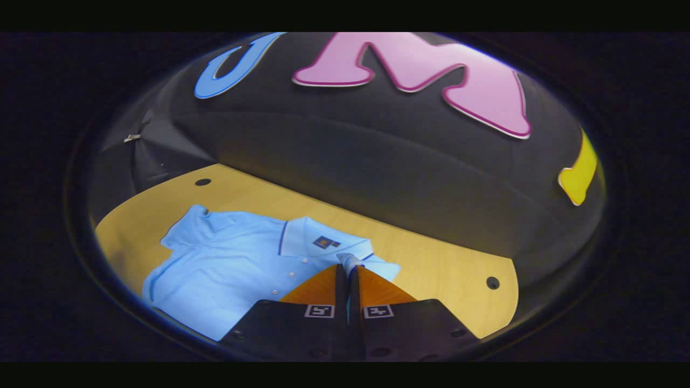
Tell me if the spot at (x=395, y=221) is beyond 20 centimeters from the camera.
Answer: yes
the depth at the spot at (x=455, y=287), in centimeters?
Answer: about 26.8 centimeters
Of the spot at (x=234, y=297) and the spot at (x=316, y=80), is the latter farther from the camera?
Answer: yes
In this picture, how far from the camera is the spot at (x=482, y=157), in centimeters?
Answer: about 22.1 centimeters
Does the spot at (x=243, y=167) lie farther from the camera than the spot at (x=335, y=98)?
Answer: yes
